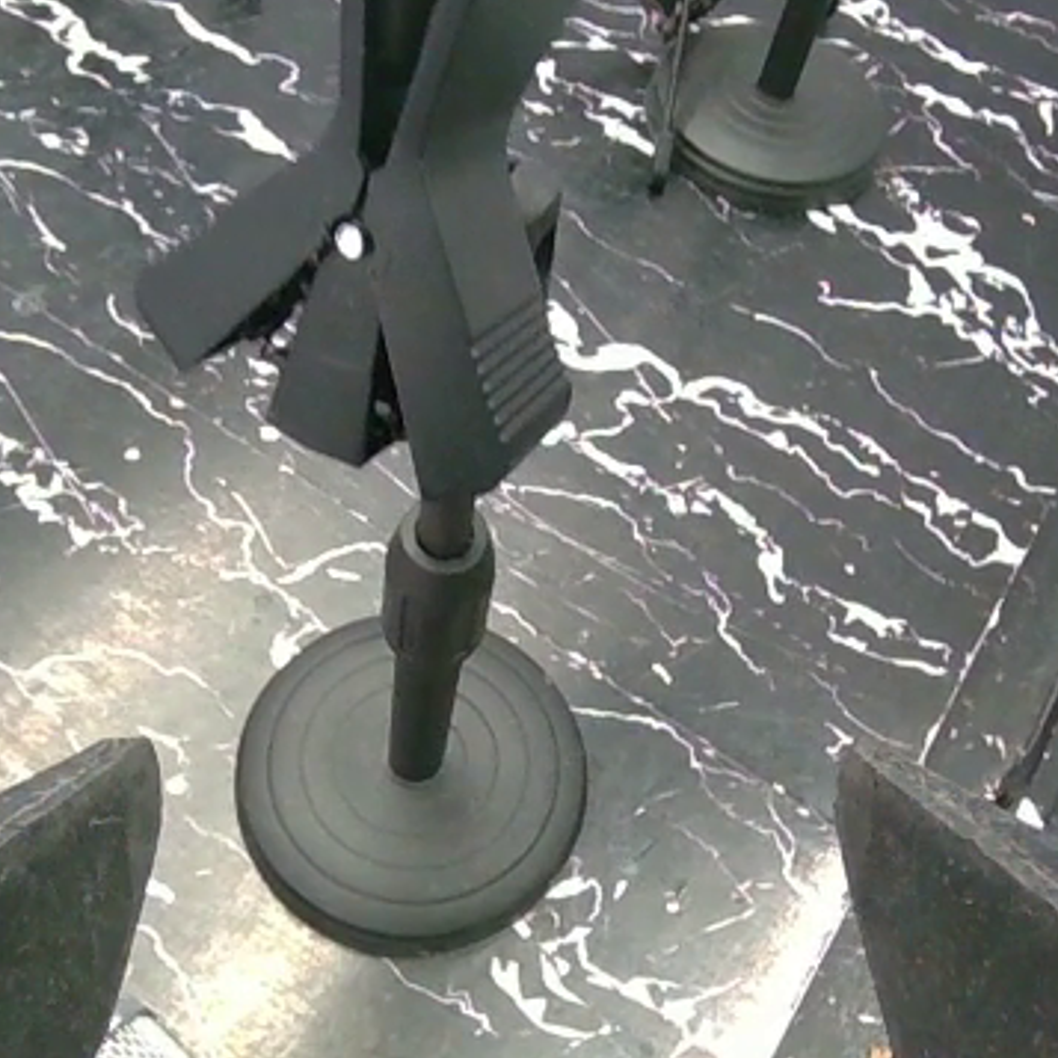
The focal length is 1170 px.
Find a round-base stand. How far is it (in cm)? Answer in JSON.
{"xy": [398, 869], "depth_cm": 34.3}
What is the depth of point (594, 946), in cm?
35.5
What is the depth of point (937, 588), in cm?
42.9
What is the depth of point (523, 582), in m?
0.409
